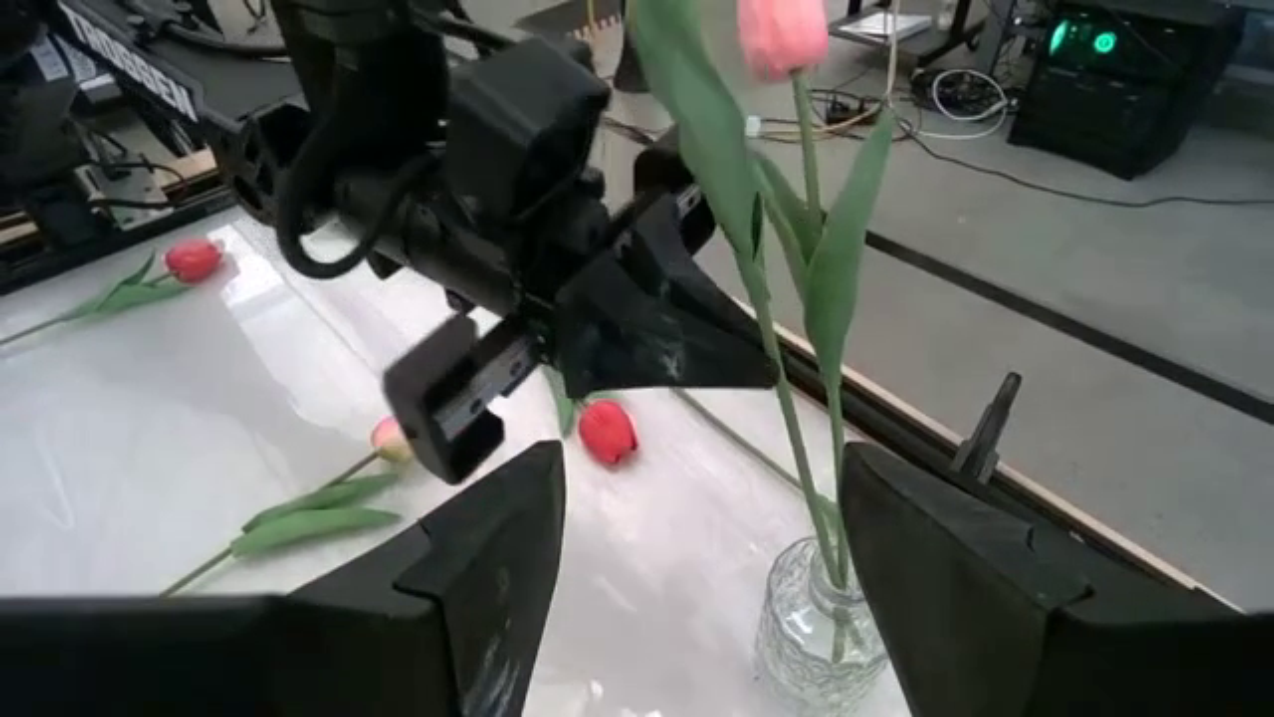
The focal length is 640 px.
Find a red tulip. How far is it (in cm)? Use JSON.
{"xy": [608, 435], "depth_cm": 43.8}
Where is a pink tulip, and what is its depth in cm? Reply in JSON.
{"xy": [793, 40], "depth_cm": 22.2}
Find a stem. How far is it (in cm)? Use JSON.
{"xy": [54, 319], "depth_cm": 57.9}
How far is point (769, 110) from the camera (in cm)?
280.9
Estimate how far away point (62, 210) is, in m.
0.61
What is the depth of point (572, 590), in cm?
37.8
